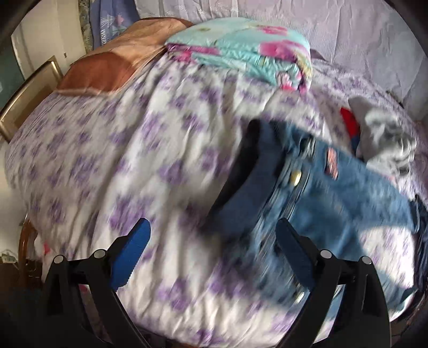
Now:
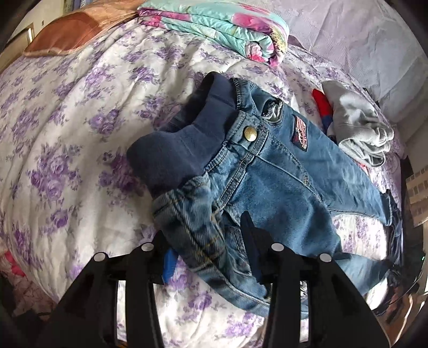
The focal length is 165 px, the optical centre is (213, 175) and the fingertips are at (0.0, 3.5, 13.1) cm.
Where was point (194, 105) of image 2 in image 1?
[246, 155]
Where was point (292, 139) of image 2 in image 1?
[325, 170]
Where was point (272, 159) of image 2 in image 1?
[312, 195]
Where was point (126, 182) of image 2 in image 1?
[202, 224]
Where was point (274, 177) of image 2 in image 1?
[314, 210]
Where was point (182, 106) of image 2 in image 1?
[236, 156]
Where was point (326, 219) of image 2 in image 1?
[355, 237]
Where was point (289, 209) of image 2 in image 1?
[326, 233]
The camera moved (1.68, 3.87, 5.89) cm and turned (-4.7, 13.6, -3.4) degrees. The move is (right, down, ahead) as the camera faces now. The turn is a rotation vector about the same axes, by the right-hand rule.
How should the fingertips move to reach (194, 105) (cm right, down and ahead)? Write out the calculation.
In image 1: (246, 155)
Lens distortion: too large to triangulate
Depth by eye ≈ 19.6 cm
Right of the camera ≈ -2.4 cm
Down from the camera ≈ -8.9 cm
From the fingertips = (right, down, depth) - fingertips = (-2.4, -8.9, 19.6) - (0.0, 3.5, 13.1) = (-2.4, -12.4, 6.5) cm
Is that point where the fingertips would close? no
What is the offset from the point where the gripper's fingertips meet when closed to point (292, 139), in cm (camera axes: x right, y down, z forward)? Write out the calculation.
In image 1: (325, 170)
Lens distortion: too large to triangulate
Depth by eye ≈ 22.9 cm
Right of the camera ≈ 12.2 cm
Down from the camera ≈ -5.6 cm
From the fingertips = (right, down, depth) - fingertips = (12.2, -5.6, 22.9) - (0.0, 3.5, 13.1) = (12.2, -9.1, 9.8) cm
Is that point where the fingertips would close? no
